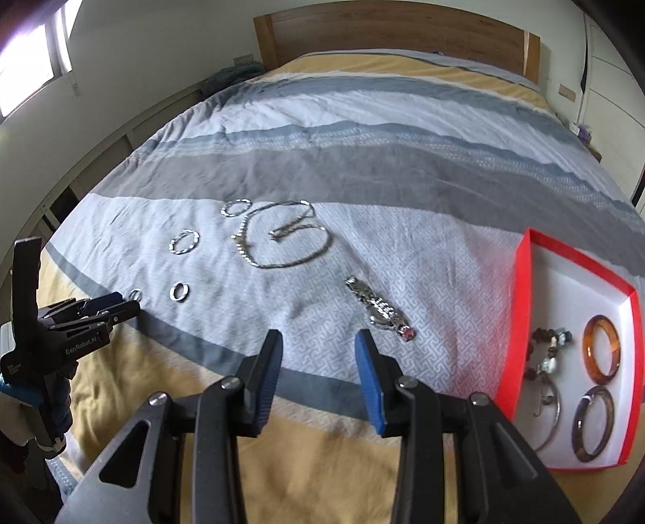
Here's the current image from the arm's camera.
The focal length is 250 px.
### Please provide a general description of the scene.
Several pieces of jewellery are laid out on a bed covered with striped grey, white, blue and yellow bedding. A shallow box with a red rim and a white interior holds further pieces on the right. Black gripper jaws are visible in the foreground, and another black gripper appears on the left.

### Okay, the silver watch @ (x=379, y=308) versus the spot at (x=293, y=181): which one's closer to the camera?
I'd say the silver watch @ (x=379, y=308).

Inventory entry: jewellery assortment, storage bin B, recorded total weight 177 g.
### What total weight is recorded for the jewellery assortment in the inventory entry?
177 g.

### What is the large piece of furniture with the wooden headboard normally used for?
Sleeping or resting.

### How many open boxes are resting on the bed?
There is one open box on the bed.

